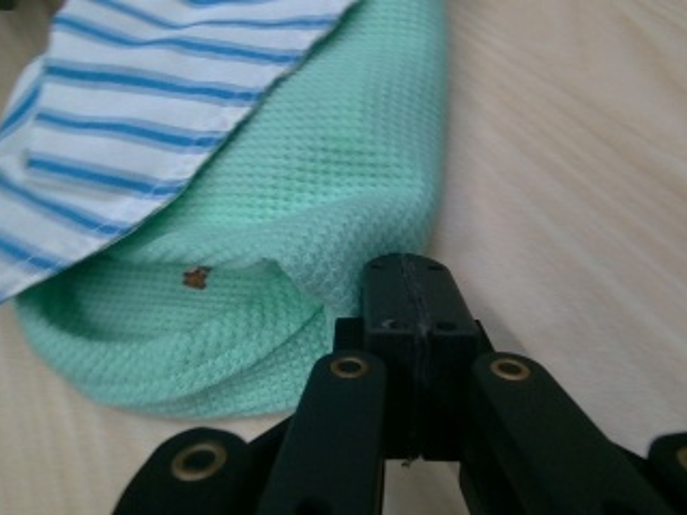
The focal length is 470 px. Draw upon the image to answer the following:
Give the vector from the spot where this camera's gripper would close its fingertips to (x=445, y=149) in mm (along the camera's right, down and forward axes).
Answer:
(18, -38, 23)

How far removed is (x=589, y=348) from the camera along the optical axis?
0.107 metres

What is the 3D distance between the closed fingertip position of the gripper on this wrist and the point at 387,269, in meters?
0.022

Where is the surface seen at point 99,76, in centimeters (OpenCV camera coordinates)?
(-5.8, -4.3, 11.2)

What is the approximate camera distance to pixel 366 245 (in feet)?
0.307

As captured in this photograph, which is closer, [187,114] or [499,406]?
[499,406]

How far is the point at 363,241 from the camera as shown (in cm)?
9.3

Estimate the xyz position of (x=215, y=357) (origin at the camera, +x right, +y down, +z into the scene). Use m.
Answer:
(-0.025, 0.020, 0.094)

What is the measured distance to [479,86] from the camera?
14.3 centimetres

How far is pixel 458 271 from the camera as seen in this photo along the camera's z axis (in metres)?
0.120

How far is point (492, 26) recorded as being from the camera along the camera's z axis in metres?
0.152

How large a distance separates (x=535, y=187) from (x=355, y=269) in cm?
6.4

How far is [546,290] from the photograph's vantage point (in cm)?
11.4

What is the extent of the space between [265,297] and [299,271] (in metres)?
0.013

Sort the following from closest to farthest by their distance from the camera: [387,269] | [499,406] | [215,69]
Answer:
1. [499,406]
2. [387,269]
3. [215,69]

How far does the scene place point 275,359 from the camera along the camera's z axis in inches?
3.71

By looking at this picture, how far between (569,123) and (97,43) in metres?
0.128

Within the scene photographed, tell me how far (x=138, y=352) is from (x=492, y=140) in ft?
0.353

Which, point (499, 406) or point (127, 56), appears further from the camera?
point (127, 56)

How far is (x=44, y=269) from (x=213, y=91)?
5.3cm

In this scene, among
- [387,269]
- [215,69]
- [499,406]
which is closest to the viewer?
[499,406]

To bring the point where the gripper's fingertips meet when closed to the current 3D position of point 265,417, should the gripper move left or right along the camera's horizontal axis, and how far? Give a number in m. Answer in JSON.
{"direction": "left", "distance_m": 0.027}

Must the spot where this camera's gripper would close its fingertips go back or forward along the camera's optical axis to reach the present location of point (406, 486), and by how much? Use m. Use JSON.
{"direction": "back", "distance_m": 0.023}

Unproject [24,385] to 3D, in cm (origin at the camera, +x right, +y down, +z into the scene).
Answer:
(-8.7, 3.5, 12.9)

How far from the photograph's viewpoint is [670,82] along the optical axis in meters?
0.132

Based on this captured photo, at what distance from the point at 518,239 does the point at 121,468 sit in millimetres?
115
